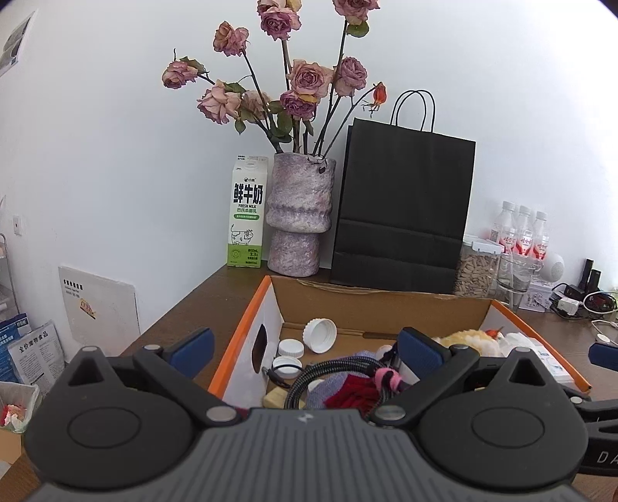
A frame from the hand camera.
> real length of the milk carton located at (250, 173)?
23.4 cm
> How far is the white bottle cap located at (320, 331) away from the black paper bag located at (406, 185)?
34.2 cm
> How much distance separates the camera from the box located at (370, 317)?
37.5 cm
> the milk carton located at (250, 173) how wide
7.1 cm
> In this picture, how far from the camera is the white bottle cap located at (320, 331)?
33.2 cm
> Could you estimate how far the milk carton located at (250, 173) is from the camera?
55.9 cm
